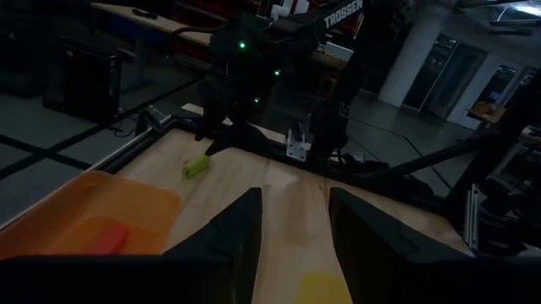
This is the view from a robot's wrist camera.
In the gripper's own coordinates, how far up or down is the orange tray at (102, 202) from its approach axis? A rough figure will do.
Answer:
0.13 meters down.
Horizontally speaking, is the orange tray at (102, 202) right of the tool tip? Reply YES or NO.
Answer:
NO.
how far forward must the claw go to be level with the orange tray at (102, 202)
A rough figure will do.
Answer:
0.23 meters.
